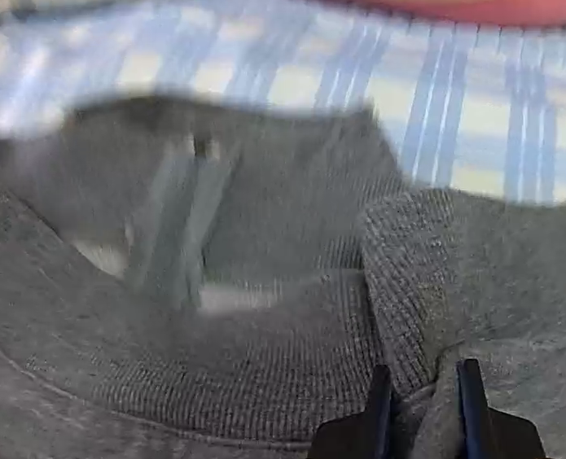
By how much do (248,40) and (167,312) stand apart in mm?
215

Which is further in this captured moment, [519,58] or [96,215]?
[519,58]

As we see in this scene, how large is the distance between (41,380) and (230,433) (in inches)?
3.08

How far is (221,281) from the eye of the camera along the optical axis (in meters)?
0.201

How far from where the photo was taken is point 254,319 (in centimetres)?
17.9

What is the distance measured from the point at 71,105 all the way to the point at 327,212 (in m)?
0.216

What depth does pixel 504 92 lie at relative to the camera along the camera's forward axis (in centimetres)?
27.9

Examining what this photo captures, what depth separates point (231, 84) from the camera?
0.999 ft

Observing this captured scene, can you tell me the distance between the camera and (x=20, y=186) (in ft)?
0.781

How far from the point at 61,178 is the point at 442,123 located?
20.7 centimetres

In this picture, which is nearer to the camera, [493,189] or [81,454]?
[81,454]

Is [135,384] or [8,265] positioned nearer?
[135,384]

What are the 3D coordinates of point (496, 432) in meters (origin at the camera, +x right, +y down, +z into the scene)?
(0.038, 0.038, 0.081)

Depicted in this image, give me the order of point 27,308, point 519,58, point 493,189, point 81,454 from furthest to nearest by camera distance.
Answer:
point 519,58, point 493,189, point 27,308, point 81,454

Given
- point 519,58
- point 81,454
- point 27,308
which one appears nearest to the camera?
point 81,454

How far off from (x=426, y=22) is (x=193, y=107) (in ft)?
0.630

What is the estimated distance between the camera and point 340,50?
0.314 metres

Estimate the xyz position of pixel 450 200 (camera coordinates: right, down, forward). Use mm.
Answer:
(63, -11, 181)

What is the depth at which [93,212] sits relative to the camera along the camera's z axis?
0.219 m

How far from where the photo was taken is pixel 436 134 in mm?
266

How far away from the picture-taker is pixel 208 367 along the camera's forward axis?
16.6 cm

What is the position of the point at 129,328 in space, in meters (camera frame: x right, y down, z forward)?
(-0.060, 0.036, 0.182)

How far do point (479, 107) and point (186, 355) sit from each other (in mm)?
215
